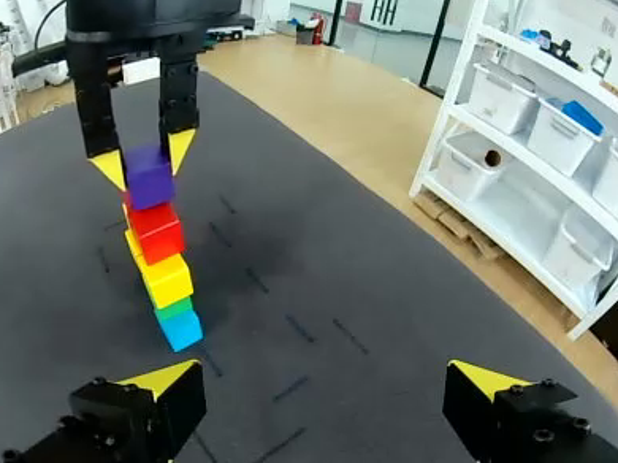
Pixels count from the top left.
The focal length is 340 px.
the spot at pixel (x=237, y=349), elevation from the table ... 0.0 cm
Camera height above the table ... 26.8 cm
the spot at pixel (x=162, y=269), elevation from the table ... 8.9 cm
